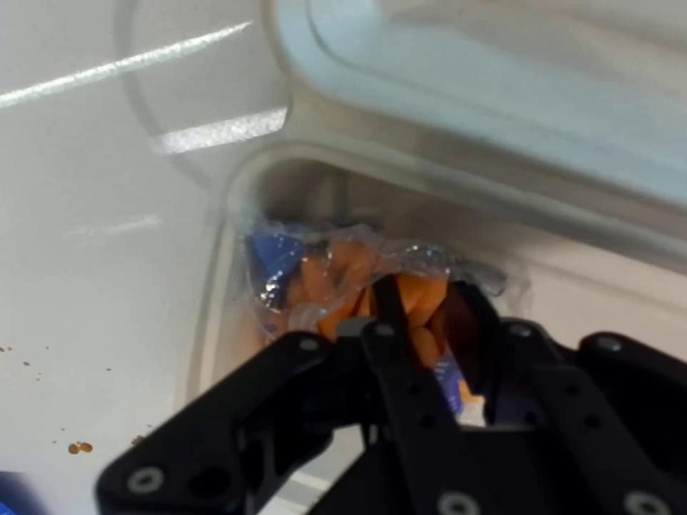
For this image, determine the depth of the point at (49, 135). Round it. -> Approximately 20 cm
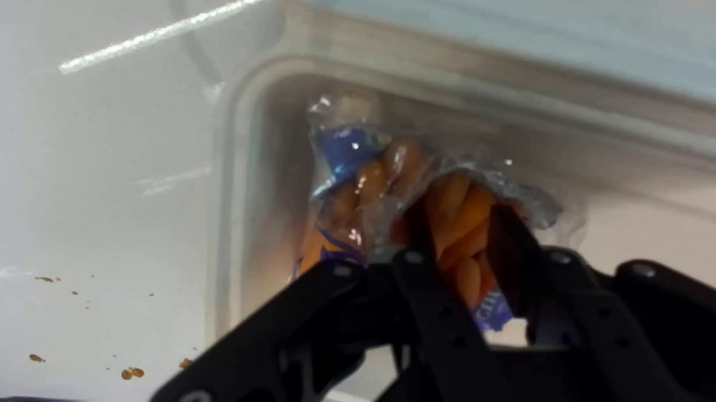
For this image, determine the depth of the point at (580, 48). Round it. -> Approximately 15 cm
